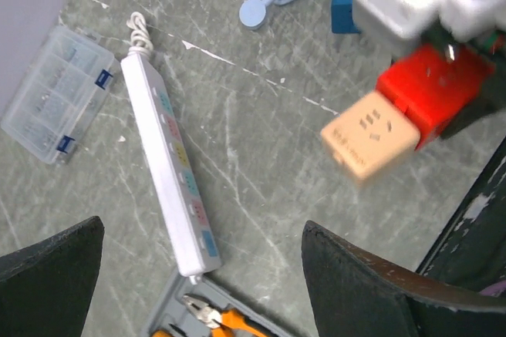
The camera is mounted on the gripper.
- To tow the white power strip farther from the beige cube socket, which way should the robot drag it, right or left?
= left
- Spin the picture a full turn in its own plane. Which side of the blue cube @ [338, 22] is the white power strip on then, right or left?
= left
- If the robot's leftward approach in the camera view was meant to end in line with the beige cube socket, which error did it make, overshot or stopped short?
= overshot
